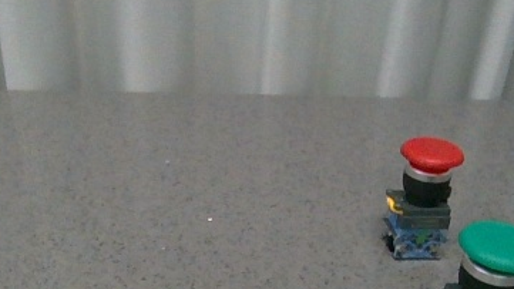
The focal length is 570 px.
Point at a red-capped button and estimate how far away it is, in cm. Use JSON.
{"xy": [432, 155], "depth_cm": 35.2}
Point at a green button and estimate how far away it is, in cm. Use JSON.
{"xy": [499, 245], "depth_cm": 26.2}
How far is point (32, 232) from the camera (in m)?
0.408
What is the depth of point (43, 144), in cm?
54.4
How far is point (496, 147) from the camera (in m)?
0.555
